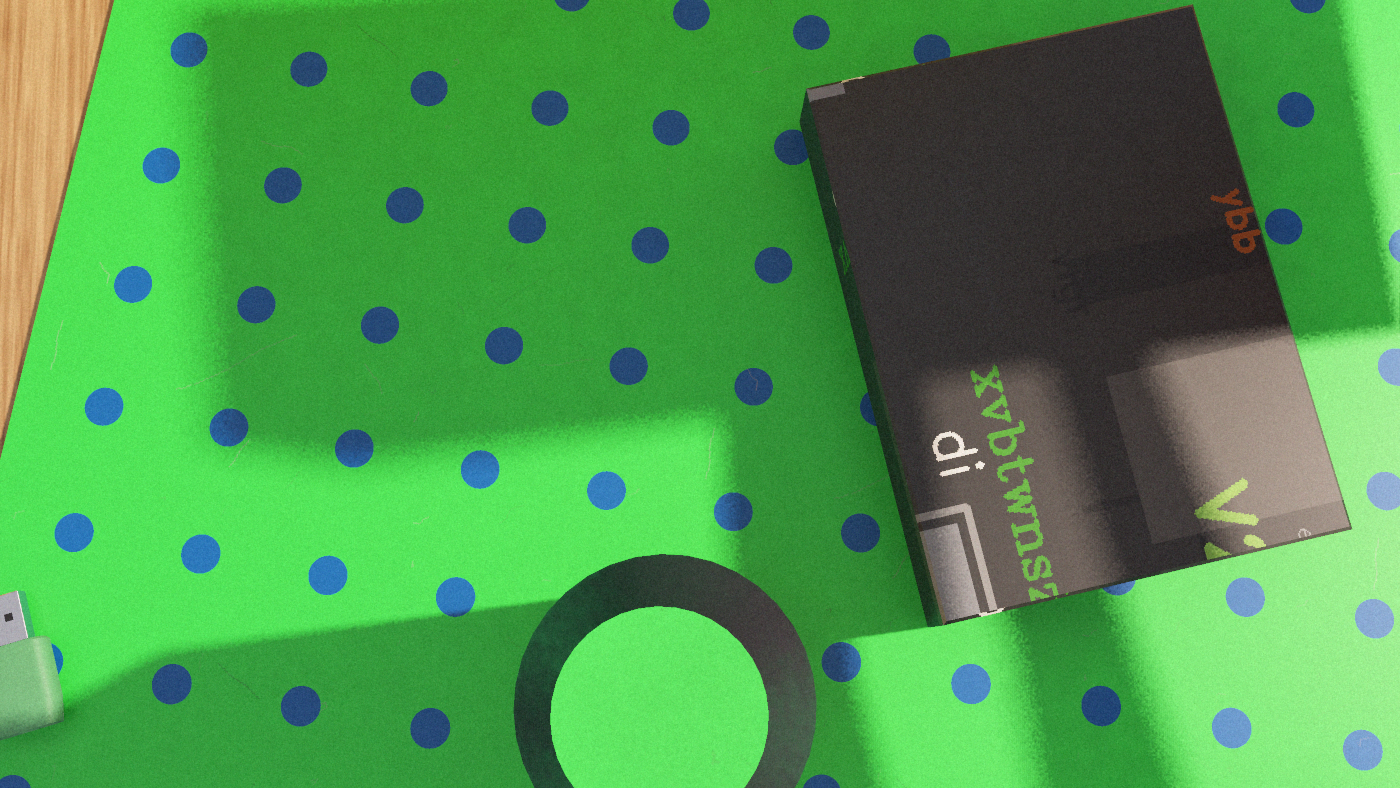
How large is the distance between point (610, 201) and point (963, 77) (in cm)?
9.2

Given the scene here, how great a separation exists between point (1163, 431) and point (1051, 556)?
40mm

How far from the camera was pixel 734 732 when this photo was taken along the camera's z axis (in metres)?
0.208

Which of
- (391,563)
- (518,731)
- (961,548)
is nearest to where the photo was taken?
(518,731)

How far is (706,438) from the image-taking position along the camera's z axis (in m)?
0.375

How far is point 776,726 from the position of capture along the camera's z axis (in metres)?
0.237

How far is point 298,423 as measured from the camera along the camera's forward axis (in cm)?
37.5

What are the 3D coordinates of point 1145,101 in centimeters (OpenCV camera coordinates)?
(10.7, -7.0, 36.5)

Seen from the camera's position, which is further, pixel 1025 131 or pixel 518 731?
pixel 1025 131

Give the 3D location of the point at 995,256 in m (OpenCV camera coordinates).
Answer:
(0.070, -0.032, 0.358)

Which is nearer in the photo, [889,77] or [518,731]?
[518,731]

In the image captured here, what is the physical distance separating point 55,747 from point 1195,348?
0.285m

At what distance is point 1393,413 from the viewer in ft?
1.237

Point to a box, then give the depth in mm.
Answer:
[1066,316], 356 mm

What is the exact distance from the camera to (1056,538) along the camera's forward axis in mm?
347

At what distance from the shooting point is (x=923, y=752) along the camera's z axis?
362 millimetres

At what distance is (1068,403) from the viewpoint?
13.86 inches

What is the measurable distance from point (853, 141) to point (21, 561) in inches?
8.87
